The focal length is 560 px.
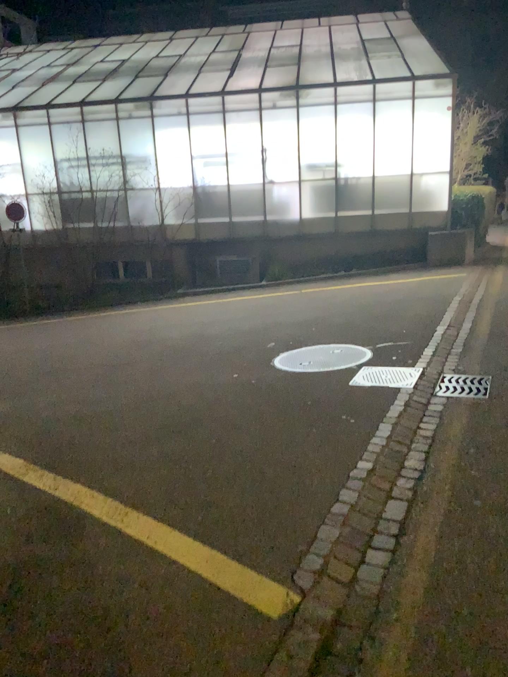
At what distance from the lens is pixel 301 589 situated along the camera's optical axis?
2.21 metres

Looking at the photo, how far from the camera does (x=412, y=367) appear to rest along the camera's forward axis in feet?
16.0

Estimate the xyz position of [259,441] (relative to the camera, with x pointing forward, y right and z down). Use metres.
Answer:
(3.63, 0.04, 0.71)

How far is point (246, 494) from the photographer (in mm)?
2959

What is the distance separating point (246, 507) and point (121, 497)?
2.36 feet

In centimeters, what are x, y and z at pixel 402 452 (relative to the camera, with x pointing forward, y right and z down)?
(335, 89, 72)

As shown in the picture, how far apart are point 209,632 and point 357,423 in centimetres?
203

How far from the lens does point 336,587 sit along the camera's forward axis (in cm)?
224

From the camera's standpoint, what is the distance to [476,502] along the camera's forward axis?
2768 mm

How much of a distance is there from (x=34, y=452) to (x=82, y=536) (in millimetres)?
1374

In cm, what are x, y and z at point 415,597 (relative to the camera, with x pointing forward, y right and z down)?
(216, 62, 102)

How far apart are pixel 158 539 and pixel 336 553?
81 cm

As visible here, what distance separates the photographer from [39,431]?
431 centimetres

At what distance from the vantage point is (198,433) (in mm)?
3887

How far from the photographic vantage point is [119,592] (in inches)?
88.7

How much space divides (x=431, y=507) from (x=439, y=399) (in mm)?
1557

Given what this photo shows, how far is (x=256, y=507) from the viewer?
9.23ft
